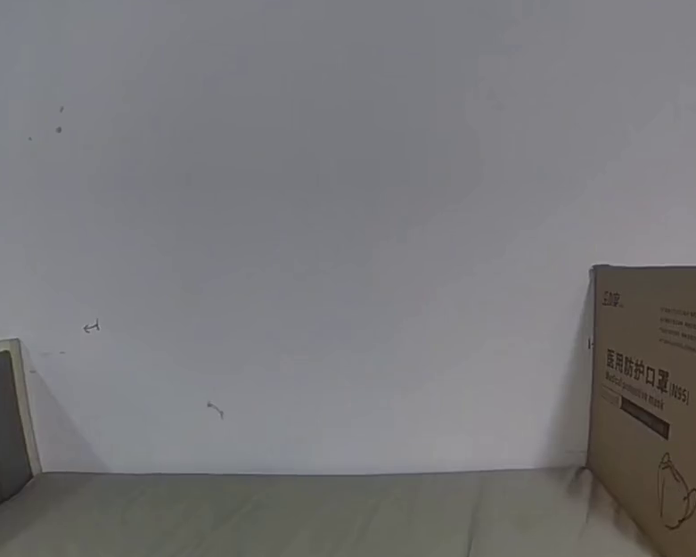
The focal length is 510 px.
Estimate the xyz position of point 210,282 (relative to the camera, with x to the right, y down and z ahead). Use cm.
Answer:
(-32.9, 0.2, 120.2)

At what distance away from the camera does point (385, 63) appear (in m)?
1.167

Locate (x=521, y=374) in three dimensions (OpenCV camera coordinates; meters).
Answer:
(0.414, 0.220, 1.143)

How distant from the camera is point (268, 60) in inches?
46.82

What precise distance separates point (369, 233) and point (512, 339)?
0.418 meters

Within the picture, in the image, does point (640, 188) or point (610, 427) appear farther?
point (640, 188)

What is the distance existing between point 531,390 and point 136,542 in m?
0.938

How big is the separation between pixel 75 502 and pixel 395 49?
1307mm

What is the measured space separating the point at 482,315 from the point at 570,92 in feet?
1.956

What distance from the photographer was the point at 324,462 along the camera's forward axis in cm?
117.5

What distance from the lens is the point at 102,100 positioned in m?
1.224

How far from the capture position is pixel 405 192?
1.165 m

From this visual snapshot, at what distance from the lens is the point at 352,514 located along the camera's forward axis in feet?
3.041

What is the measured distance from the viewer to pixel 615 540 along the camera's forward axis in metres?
0.727

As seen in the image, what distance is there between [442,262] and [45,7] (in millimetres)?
1375

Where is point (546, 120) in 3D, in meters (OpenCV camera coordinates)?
(0.462, -0.394, 1.135)

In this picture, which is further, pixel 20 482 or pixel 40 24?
pixel 40 24

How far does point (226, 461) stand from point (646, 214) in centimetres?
122.0

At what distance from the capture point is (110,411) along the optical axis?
4.011 ft

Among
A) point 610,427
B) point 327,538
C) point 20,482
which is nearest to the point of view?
point 327,538

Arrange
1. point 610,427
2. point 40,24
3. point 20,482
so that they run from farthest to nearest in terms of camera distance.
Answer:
point 40,24
point 20,482
point 610,427

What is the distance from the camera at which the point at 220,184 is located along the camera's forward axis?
1200mm

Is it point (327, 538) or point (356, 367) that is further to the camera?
point (356, 367)
